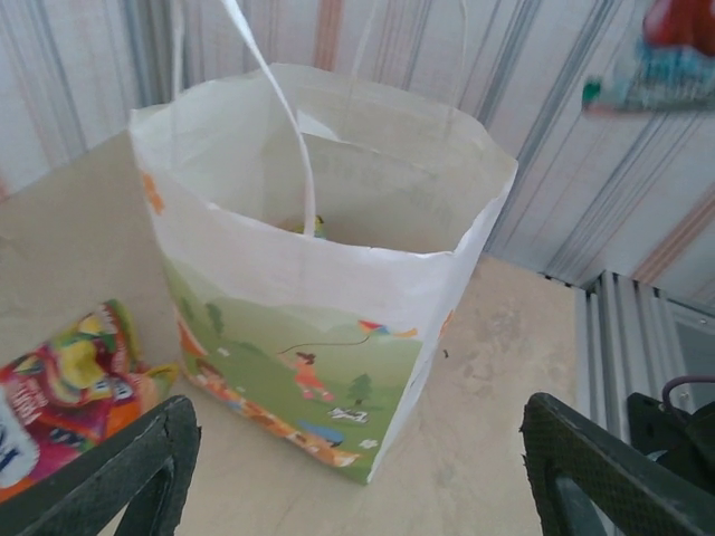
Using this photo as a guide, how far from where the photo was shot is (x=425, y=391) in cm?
44.3

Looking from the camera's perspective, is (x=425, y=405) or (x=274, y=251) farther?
(x=425, y=405)

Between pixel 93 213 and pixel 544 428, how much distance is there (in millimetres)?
582

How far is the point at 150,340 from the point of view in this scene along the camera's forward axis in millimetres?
429

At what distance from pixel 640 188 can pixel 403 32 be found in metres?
0.357

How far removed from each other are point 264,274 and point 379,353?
75mm

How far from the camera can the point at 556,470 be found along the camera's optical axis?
0.262 feet

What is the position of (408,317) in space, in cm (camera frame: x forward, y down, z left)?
(21.5, 2.6, -2.7)

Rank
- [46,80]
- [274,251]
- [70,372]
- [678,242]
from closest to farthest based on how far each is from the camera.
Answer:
[274,251], [70,372], [46,80], [678,242]

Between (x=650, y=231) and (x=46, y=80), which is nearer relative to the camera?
(x=46, y=80)

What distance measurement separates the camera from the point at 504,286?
1.884 ft

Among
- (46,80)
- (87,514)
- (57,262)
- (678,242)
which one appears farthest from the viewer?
(678,242)

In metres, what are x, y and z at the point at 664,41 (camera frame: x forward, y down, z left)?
(0.093, -0.048, -0.067)

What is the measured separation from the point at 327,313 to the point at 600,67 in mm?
462

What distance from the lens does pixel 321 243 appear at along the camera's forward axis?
19.1 centimetres

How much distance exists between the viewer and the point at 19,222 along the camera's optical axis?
501 mm

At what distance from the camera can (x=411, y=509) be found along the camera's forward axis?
14.27 inches

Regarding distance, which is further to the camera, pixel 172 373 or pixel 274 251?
pixel 172 373

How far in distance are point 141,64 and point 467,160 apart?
56.3cm

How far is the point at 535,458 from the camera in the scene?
0.086 m

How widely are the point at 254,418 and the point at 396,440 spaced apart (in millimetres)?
133

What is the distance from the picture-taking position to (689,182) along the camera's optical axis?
524mm

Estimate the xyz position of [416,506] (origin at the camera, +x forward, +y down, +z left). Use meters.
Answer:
(0.364, 0.203, -0.053)
